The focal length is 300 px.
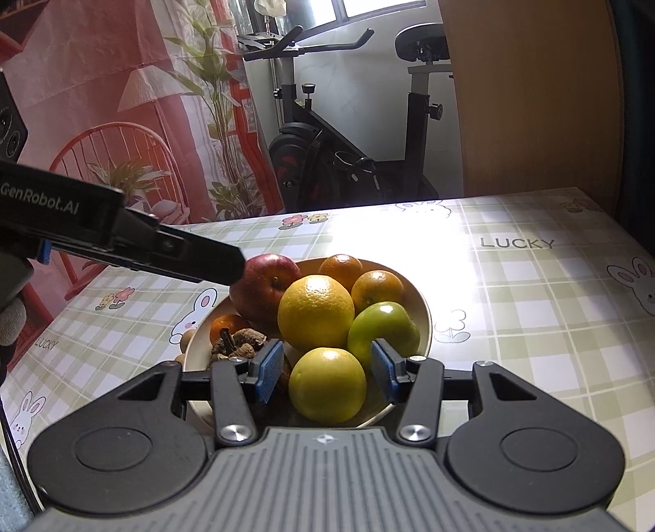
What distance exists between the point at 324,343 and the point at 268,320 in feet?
0.226

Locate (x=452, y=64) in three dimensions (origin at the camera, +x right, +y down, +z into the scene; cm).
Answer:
(22.5, -36.7, 41.6)

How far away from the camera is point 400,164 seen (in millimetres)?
984

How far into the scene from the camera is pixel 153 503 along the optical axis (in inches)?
1.30

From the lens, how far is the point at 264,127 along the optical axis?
4.285 feet

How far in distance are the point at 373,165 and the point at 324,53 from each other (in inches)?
27.34

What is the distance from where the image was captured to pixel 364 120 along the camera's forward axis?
1277 millimetres

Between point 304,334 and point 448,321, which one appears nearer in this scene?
point 304,334

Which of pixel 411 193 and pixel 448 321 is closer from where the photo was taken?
pixel 448 321

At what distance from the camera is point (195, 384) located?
86mm

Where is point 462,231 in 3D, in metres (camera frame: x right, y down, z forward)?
(0.165, -0.048, 0.340)

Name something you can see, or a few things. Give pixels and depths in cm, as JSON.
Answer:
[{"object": "big yellow citrus", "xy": [315, 311], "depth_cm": 20.2}, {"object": "red apple", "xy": [262, 287], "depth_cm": 24.6}, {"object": "yellow-green fruit", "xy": [328, 385], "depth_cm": 14.4}, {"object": "green apple", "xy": [383, 327], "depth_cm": 18.3}, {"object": "bowl", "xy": [424, 315], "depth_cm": 21.1}, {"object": "dried brown fruit", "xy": [240, 340], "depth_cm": 18.2}]

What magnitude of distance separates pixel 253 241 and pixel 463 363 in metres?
0.346

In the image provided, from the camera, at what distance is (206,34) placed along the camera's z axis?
788 millimetres

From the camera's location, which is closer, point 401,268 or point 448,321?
point 448,321

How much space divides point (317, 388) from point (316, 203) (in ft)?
4.099

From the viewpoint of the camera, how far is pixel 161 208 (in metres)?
0.765

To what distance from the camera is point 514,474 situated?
0.037m
